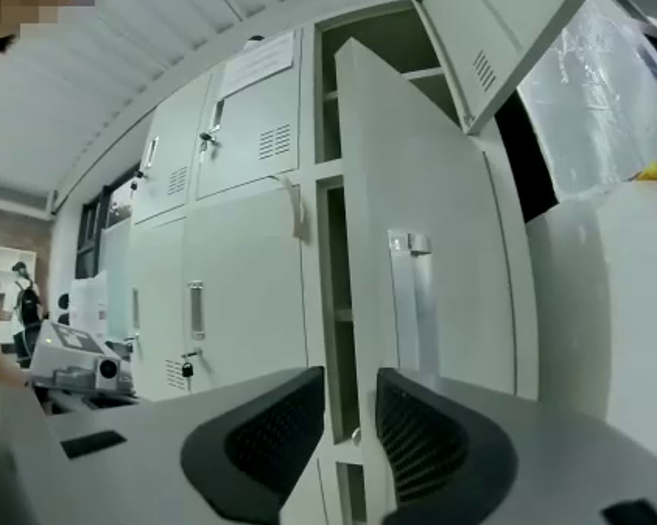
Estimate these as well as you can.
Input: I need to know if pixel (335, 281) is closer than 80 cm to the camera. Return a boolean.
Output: true
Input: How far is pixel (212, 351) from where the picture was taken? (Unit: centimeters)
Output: 40.4 cm
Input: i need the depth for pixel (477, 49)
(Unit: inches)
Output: 8.1 in
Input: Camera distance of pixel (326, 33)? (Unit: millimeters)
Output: 417 mm
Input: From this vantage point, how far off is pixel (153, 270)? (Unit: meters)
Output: 0.497 m
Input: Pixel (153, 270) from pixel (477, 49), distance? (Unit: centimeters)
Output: 73.1 cm
